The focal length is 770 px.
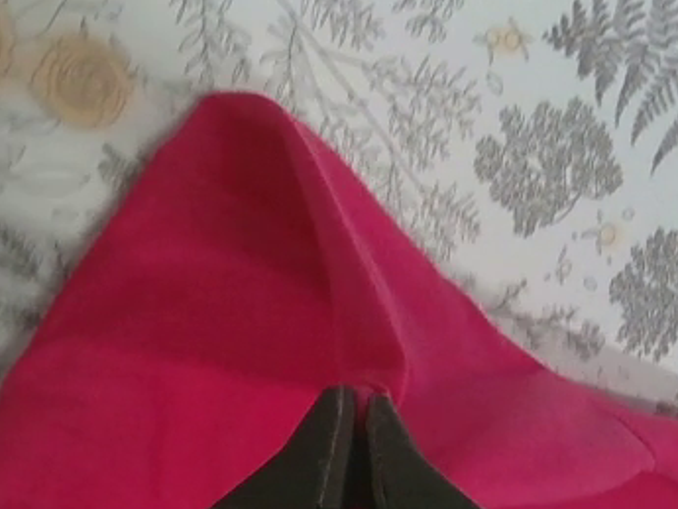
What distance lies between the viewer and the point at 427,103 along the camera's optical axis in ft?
0.94

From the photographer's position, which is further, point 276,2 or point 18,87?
point 276,2

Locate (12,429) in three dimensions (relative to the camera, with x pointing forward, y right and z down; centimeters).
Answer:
(23.7, -10.1, 5.4)

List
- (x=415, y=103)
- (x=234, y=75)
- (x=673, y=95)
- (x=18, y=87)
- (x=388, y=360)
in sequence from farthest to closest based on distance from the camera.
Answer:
1. (x=673, y=95)
2. (x=415, y=103)
3. (x=234, y=75)
4. (x=18, y=87)
5. (x=388, y=360)

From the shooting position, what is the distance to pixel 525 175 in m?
0.31

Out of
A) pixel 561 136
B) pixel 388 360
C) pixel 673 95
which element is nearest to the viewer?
pixel 388 360

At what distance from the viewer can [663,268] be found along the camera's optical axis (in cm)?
35.0

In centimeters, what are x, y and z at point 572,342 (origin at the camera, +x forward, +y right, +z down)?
(33.5, 10.3, 3.9)

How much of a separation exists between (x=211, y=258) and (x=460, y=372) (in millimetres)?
105

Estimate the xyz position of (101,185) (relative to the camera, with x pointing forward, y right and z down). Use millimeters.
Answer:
(245, -74, -21)

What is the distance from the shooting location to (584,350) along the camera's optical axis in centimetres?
33.9

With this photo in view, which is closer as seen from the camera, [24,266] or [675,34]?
[24,266]

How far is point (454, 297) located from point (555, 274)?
59mm

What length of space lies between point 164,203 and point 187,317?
0.124 feet

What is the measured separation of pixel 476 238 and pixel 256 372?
103mm

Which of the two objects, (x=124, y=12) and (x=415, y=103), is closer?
(x=124, y=12)

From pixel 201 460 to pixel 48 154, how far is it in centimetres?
11.2

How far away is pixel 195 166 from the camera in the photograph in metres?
0.25

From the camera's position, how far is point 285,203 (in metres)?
0.26

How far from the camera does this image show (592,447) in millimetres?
316

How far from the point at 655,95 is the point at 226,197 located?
0.634 feet

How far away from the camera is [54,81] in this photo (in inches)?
9.26

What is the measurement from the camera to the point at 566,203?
0.32 m
